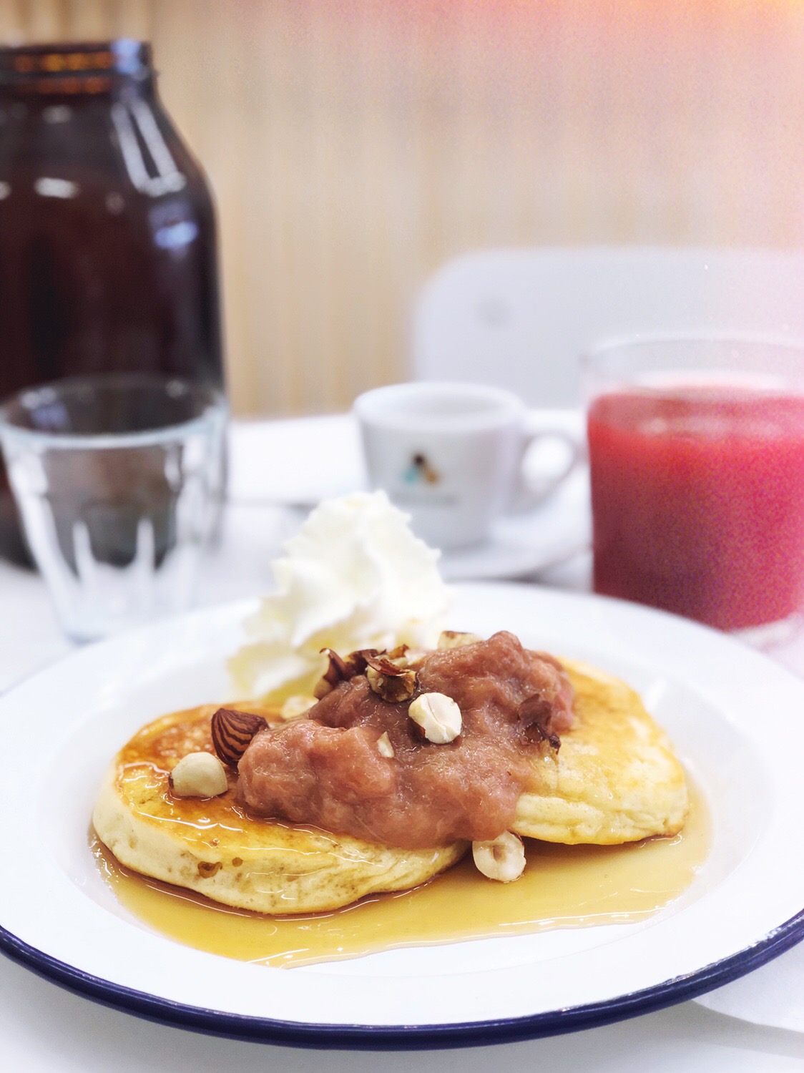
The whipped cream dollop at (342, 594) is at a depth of 0.52 m.
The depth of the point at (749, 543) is 0.57 m.
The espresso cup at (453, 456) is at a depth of 0.64 m.
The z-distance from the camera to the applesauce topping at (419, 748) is 0.45 m.
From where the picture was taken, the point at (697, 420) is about 0.58 m away.
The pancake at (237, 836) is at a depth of 0.44 m.
